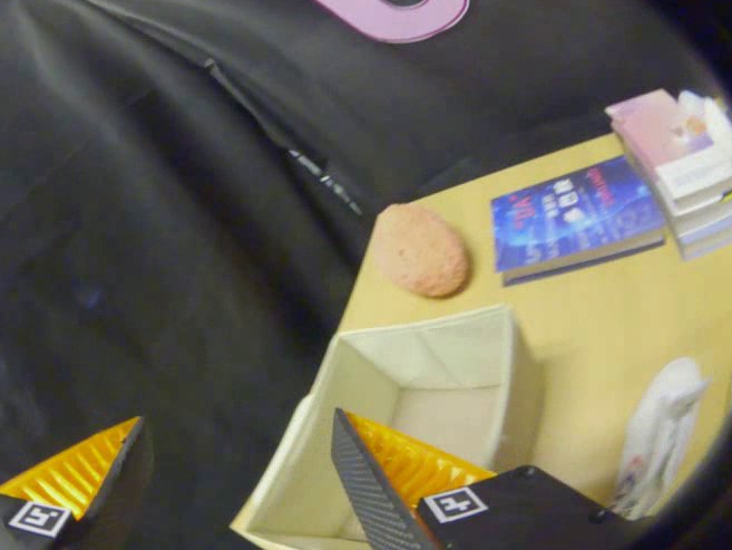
Q1. Depth of the pink rounded sponge @ column 419, row 250 from the viewer?
A) 527 millimetres
B) 339 millimetres
A1. A) 527 millimetres

Q2. From where the camera sits, does the spot at column 333, row 215 lie nearer than the spot at column 224, row 492?
A) No
B) Yes
A2. A) No

Q3. How far back from the lens is the spot at column 266, row 86?
A) 2796 millimetres
B) 1391 millimetres
C) 692 millimetres
D) 344 millimetres
A3. C) 692 millimetres

Q4. What's the range from the camera to the spot at column 22, row 460?
A) 148 millimetres
B) 38 millimetres
C) 291 millimetres
D) 75 millimetres
A4. C) 291 millimetres

